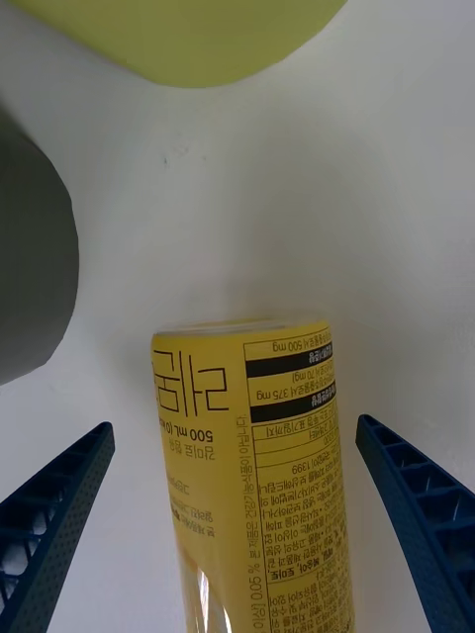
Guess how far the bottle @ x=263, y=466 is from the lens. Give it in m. 0.113 m.
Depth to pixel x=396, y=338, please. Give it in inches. 6.0 in.
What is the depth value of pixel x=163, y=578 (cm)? 21.3 cm.
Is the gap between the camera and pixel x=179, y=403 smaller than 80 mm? No.
